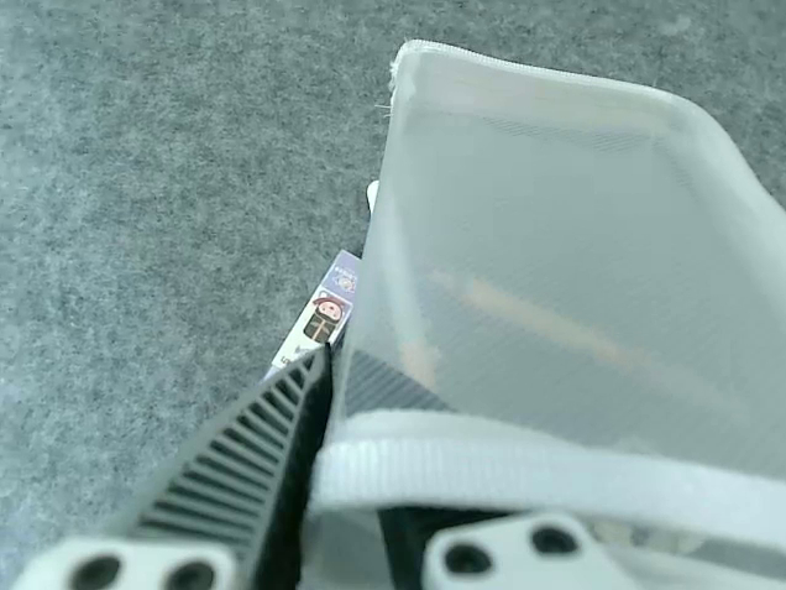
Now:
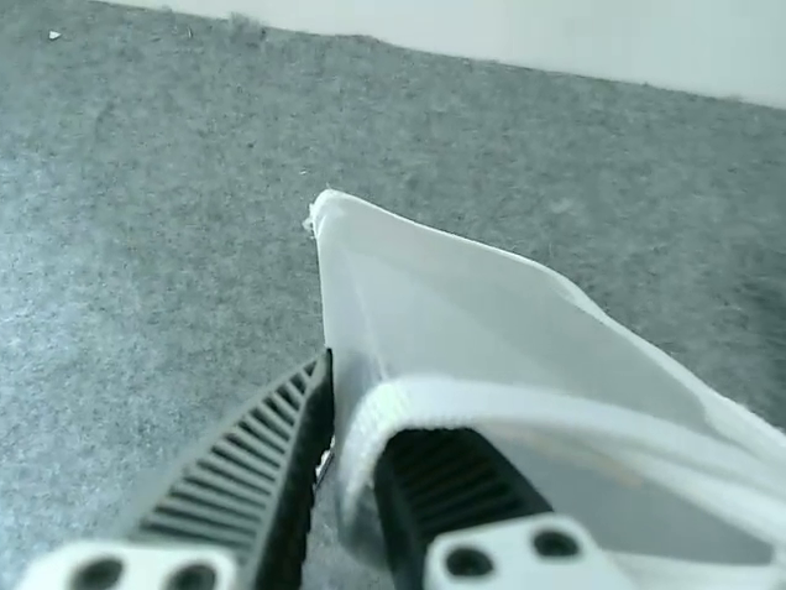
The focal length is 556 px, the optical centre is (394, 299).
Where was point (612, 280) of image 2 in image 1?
[746, 125]
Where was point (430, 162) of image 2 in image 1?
out of view
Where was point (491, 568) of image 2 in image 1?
on the gripper
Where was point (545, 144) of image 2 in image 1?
out of view
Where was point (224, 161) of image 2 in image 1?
out of view
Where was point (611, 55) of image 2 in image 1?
out of view
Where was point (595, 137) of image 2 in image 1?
out of view
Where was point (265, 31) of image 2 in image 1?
out of view
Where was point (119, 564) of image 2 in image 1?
on the gripper
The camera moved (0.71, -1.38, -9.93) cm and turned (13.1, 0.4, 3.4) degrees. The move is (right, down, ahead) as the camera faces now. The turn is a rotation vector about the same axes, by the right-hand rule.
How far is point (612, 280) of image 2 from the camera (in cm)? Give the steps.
Same point in image 1: (746, 125)
Lens distortion: small
With the camera's turn undone = (746, 125) rotated by (-13.1, -0.4, -3.4) degrees = (718, 239)
Disparity in x = 718 - 612 = 106 px
Pixels from centre = 718 - 394 = 324 px
Depth = (focal length * move right - pixels from centre * move ahead) / disparity = (556 * 0.71 - 324 * (-9.93)) / 106 = (394.76 - (-3217.32)) / 106 = 3612.08 / 106 = 34.1 cm
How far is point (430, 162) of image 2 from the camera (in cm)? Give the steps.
Same point in image 1: out of view, so can't triangulate
Estimated depth: about 37.7 cm
